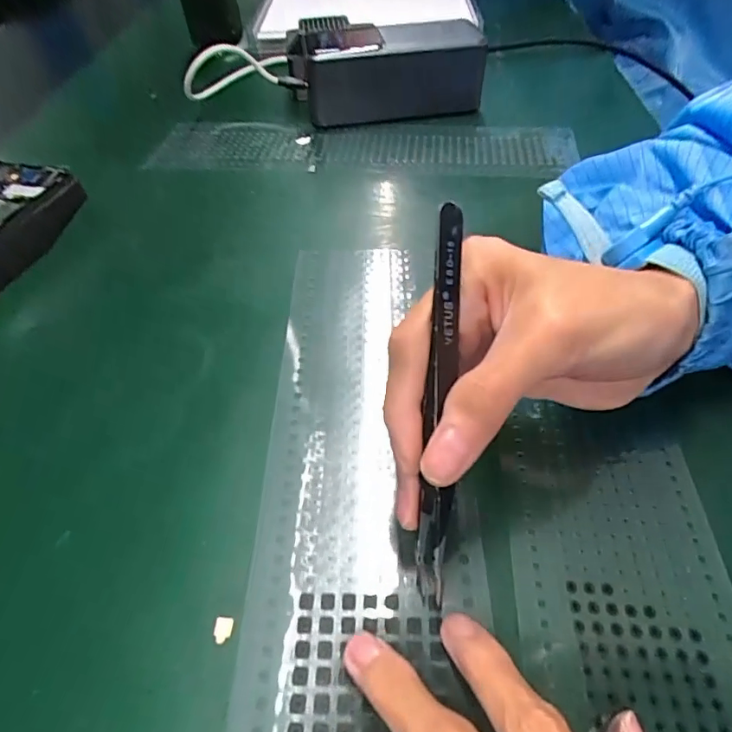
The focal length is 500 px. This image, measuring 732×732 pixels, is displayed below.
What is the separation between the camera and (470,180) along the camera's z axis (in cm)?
32.6

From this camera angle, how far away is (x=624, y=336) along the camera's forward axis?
144 millimetres

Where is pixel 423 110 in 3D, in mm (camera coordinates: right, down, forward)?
(44, -194, 378)

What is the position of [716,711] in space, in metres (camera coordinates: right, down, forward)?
(0.101, 0.099, 0.143)

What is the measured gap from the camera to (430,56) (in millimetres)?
345

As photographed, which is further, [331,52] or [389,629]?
[331,52]

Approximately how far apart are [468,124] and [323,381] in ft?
0.828

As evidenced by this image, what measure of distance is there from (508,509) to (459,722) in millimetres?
96

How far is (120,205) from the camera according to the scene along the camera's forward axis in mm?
320

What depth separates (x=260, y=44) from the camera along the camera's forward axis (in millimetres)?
445

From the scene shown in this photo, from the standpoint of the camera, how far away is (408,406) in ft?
0.486

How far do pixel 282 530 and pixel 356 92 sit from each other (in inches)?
12.64

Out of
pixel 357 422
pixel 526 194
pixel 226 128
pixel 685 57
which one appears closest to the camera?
pixel 357 422

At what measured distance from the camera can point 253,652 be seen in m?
0.157

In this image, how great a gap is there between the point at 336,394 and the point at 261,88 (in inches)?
11.71

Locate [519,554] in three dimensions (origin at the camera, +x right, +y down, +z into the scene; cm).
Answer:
(5.9, 7.3, 19.3)

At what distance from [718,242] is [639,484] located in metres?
0.101

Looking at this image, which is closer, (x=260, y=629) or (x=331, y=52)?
(x=260, y=629)

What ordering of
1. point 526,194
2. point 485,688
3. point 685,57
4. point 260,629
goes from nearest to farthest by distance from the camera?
point 485,688 < point 260,629 < point 526,194 < point 685,57

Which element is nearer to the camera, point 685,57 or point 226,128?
point 226,128

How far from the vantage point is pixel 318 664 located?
0.155 meters

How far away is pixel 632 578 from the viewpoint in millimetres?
186

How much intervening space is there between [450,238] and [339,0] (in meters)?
0.536
